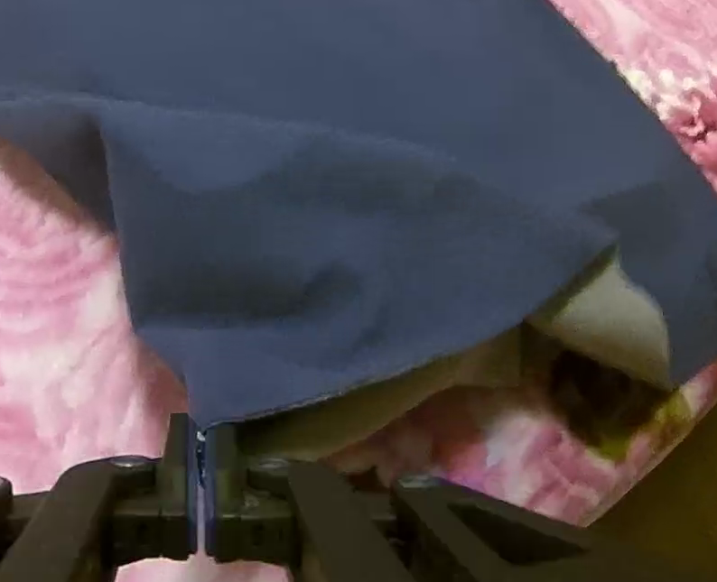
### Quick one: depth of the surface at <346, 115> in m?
~0.356 m

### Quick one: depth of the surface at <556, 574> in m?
~0.071 m

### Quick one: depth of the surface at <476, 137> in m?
~0.363 m

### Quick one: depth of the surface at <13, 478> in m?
~0.233 m

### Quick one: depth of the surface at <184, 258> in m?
~0.229 m

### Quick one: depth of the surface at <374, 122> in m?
~0.357 m

